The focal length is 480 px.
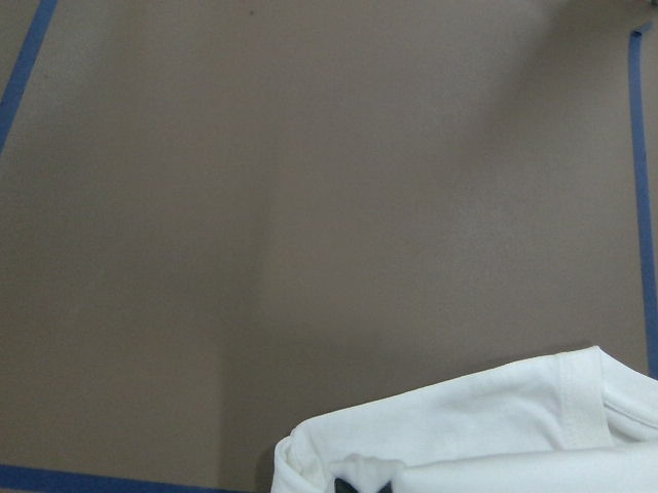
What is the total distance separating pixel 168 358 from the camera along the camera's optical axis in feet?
0.79

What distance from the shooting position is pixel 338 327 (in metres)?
0.26

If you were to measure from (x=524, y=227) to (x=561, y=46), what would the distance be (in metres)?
0.15

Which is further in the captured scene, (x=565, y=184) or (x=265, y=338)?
(x=565, y=184)

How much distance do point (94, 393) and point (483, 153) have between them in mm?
261

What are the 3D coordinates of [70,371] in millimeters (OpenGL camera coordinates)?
(-126, -60, -233)

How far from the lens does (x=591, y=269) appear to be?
29.7 centimetres

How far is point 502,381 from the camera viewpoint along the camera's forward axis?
26.5cm

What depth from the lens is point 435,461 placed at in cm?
24.9

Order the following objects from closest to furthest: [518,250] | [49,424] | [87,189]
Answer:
[49,424]
[87,189]
[518,250]

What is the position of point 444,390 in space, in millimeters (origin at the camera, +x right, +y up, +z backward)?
(63, -77, -260)

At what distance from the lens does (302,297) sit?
0.858 ft

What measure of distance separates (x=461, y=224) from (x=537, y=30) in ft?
0.55

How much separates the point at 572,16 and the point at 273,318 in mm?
310

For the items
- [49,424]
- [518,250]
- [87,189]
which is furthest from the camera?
[518,250]

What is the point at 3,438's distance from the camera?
0.724ft

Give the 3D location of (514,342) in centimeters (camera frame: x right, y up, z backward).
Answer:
(10.6, -5.4, -27.5)

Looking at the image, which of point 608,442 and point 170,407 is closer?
point 170,407

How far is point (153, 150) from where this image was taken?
0.890 ft

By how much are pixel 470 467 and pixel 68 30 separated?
1.099ft

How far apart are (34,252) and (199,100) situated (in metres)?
0.12

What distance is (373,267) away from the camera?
0.27 m

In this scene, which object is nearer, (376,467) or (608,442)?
(376,467)
